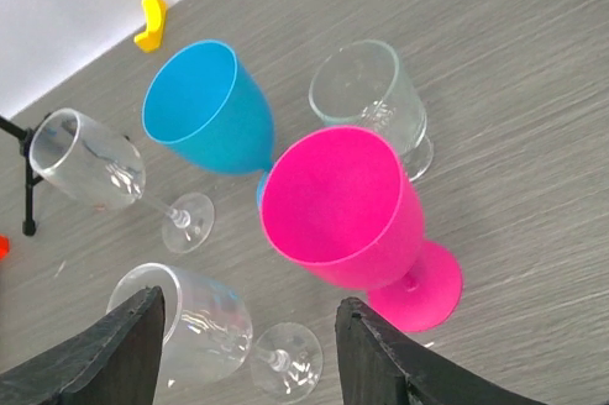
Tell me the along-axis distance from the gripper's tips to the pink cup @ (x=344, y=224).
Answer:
About 15.4 centimetres
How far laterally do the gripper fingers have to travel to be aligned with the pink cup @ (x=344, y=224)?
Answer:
6.0 centimetres to the right
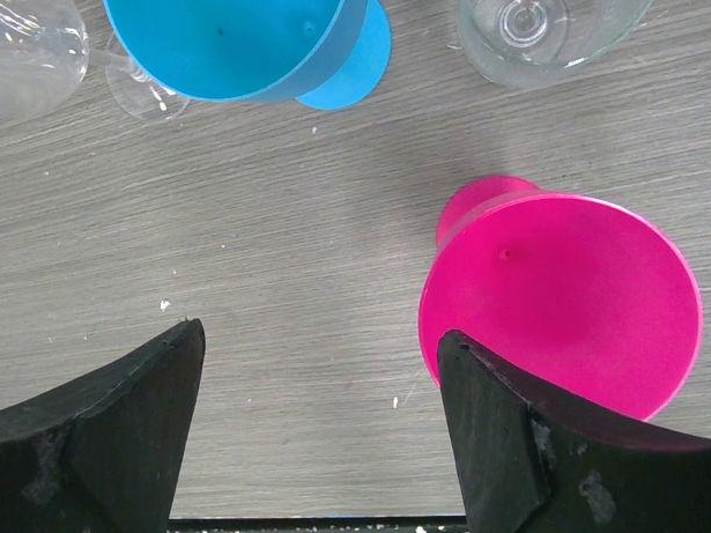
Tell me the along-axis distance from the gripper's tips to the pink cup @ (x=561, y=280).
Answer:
About 2.0 centimetres
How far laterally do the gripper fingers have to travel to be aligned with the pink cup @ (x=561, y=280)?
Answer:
7.8 centimetres to the right
